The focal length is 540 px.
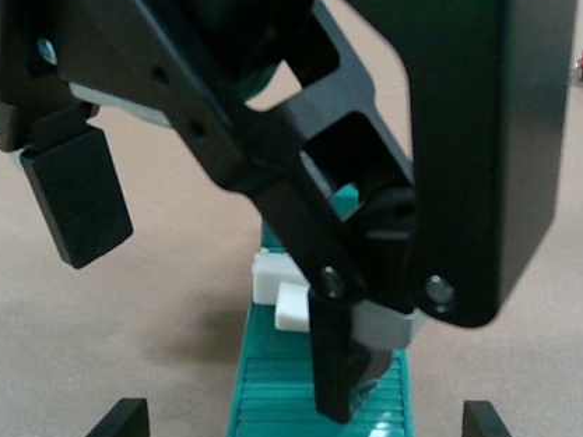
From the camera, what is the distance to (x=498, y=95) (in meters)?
0.07

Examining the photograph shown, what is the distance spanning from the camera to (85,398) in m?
0.17

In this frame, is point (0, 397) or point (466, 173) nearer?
point (466, 173)

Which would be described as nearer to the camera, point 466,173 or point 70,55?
point 466,173

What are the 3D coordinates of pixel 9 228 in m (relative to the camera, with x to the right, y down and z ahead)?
(-0.121, 0.004, 0.245)

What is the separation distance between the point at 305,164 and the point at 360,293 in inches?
1.03

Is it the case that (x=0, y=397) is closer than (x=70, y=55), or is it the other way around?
(x=70, y=55)

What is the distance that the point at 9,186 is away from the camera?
271 mm

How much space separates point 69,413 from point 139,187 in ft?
0.39

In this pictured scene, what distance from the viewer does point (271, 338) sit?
0.470 ft

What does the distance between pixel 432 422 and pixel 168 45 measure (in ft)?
0.41

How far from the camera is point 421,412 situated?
0.516ft

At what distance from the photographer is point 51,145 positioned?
0.471ft

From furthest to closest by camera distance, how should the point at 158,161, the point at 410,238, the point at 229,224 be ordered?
the point at 158,161 > the point at 229,224 > the point at 410,238

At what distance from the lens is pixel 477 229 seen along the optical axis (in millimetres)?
77

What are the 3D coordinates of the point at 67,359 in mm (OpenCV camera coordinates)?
(-74, 47, 186)

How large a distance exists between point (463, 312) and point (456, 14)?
0.05 metres

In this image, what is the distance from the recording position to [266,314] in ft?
0.49

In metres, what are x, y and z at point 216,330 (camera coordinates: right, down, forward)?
(-0.026, 0.039, 0.190)

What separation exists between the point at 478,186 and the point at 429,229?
0.47 inches

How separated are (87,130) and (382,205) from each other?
0.283ft

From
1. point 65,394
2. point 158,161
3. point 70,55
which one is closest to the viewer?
point 70,55

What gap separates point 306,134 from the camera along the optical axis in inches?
4.09
